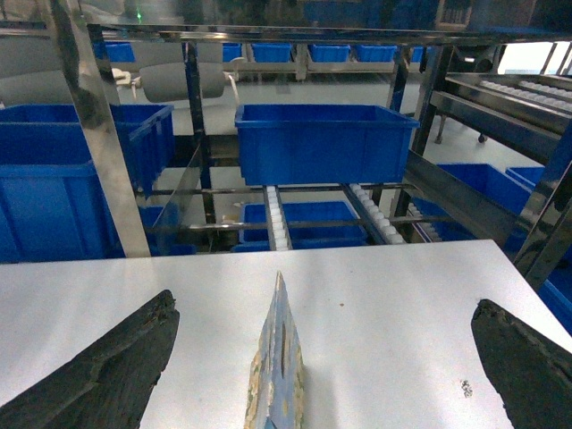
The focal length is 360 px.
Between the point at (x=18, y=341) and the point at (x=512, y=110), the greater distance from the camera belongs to the point at (x=512, y=110).
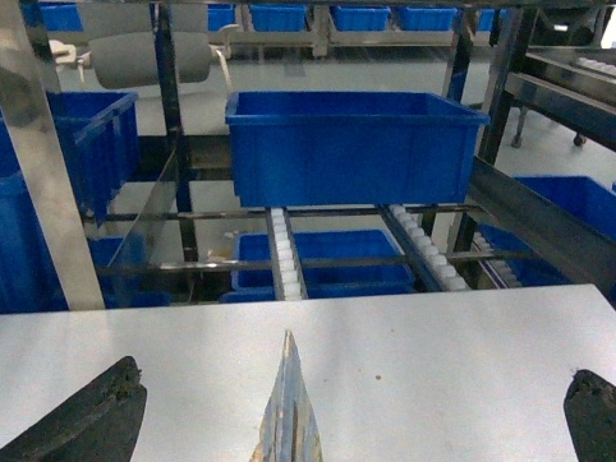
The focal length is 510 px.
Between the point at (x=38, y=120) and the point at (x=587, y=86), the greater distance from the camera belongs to the point at (x=587, y=86).
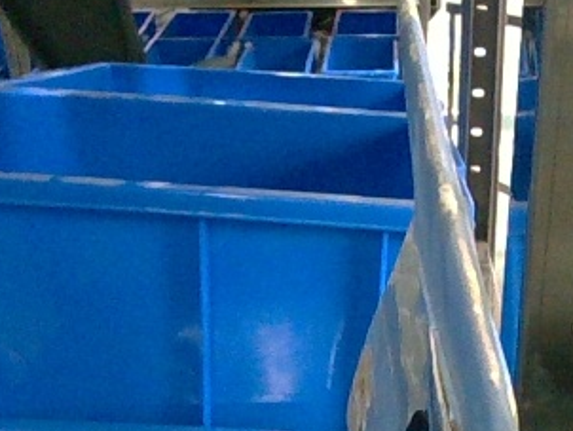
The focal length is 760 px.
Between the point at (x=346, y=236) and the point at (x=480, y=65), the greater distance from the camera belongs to the point at (x=480, y=65).
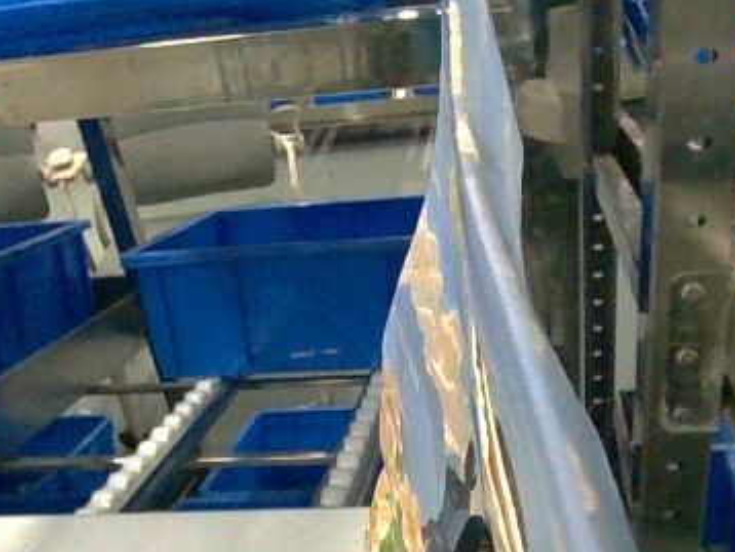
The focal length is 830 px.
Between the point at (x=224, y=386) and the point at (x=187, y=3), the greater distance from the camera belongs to the point at (x=224, y=386).
